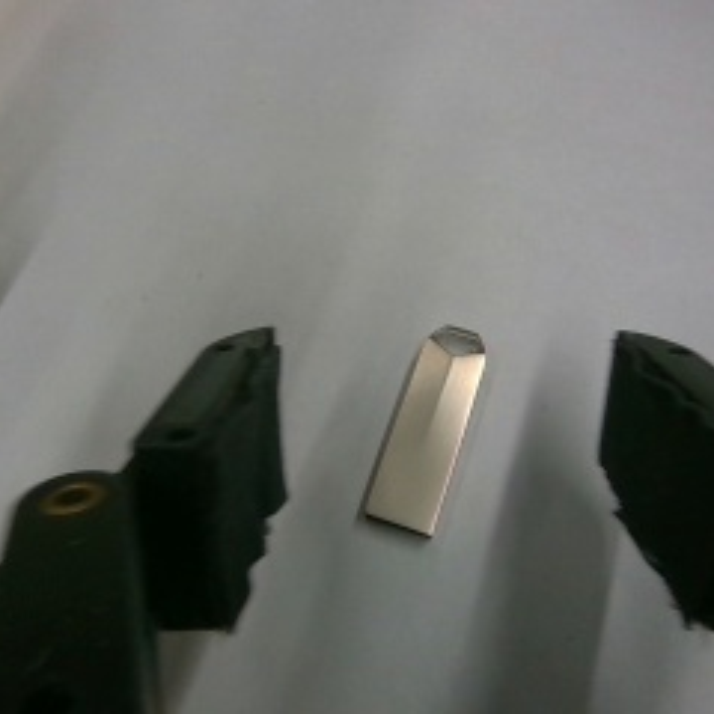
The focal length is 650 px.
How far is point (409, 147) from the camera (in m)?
0.147
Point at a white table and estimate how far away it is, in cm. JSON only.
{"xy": [676, 165], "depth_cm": 14.2}
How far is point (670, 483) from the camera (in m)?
0.080
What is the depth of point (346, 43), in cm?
16.2
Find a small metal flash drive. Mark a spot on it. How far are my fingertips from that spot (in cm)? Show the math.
Where the fingertips would meet: pixel (439, 400), depth ≈ 11.4 cm
Small metal flash drive: pixel (426, 426), depth ≈ 11.8 cm
Ahead = object depth - fingertip depth = 11.8 - 11.4 = 0.4 cm
Right of the fingertips ≈ -0.2 cm
Down from the fingertips ≈ 0.5 cm
Straight-line distance = sqrt(ahead^2 + right^2 + down^2) = sqrt(0.4^2 + (-0.2)^2 + 0.5^2) = 0.7 cm
